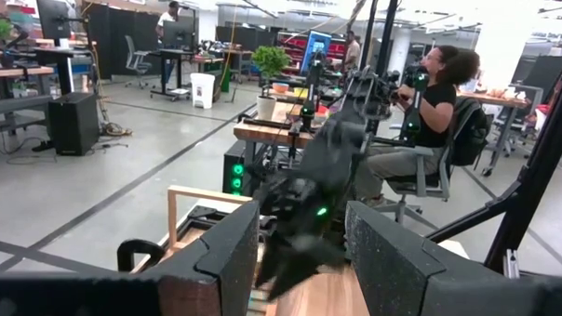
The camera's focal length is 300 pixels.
Q: Which is farther from the spot the photo was taken from, point (365, 223) or point (102, 128)?
A: point (102, 128)
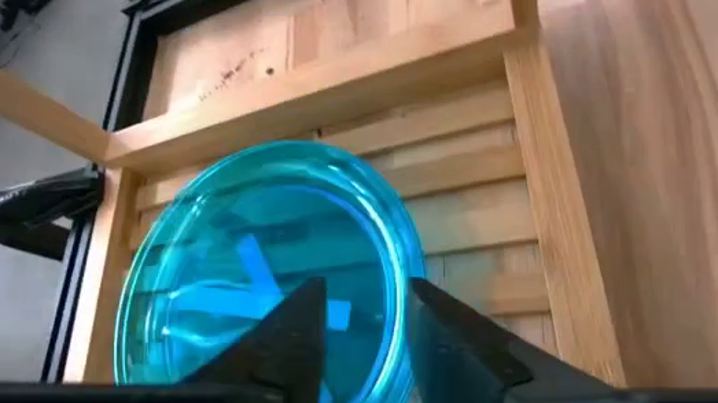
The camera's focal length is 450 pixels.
Q: Which is farther from the spot the photo was taken from, point (601, 34) or point (69, 314)?
A: point (69, 314)
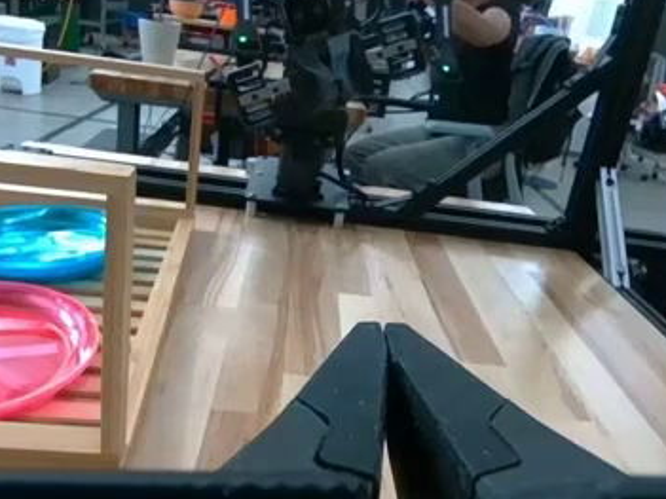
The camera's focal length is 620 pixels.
Q: Which is farther from the spot the photo was taken from, point (613, 262) or point (268, 264)?
A: point (613, 262)
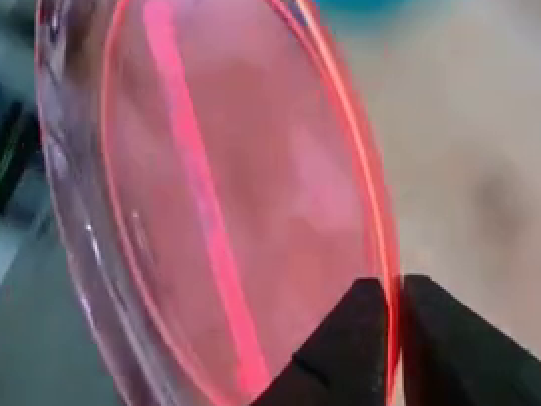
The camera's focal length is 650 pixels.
Q: Which is farther from the spot the photo was taken from, point (58, 381) or point (498, 239)?
A: point (58, 381)
